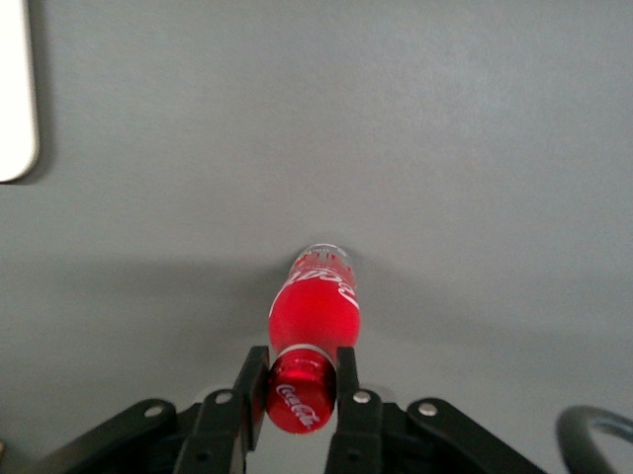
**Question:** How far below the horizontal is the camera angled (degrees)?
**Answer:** 80

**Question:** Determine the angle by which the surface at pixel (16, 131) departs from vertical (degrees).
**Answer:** 89

